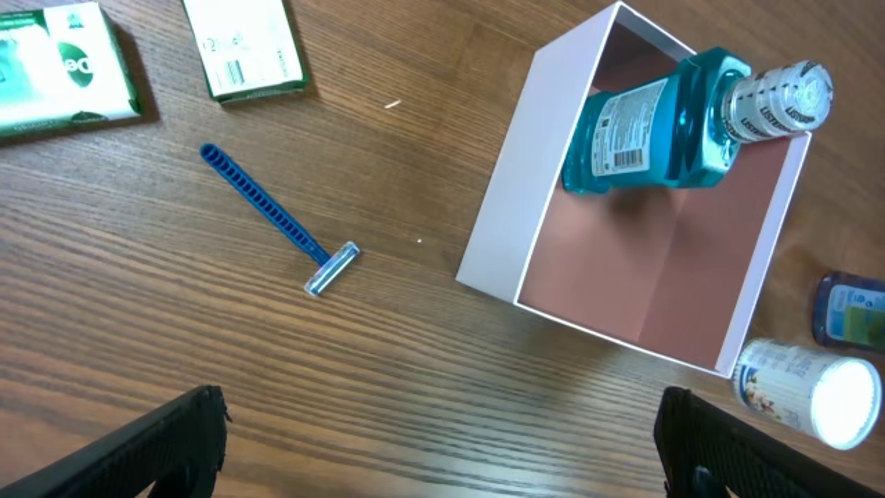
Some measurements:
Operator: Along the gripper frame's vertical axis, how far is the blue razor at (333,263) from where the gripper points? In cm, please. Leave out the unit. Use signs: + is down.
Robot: 6.7
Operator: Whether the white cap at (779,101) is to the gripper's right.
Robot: Yes.
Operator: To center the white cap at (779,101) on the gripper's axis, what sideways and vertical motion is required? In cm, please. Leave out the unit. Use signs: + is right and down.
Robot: (15.5, -4.4)
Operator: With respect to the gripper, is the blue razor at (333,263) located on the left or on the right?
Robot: left
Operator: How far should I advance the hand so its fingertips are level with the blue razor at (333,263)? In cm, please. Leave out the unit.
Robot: 19.4
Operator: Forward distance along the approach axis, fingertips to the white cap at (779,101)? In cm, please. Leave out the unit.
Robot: 14.4
